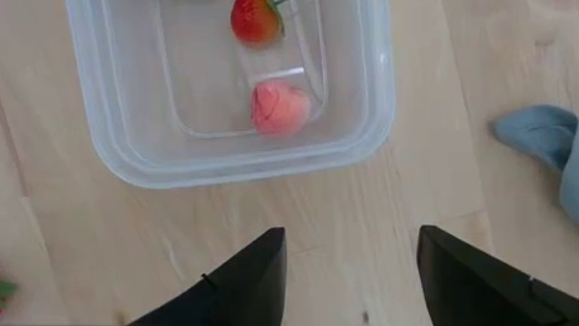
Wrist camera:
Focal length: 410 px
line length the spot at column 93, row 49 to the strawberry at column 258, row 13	9 cm
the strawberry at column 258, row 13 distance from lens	19 cm
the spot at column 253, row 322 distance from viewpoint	7 cm
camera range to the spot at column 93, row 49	21 cm
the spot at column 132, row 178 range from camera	21 cm
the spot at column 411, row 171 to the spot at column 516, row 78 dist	8 cm
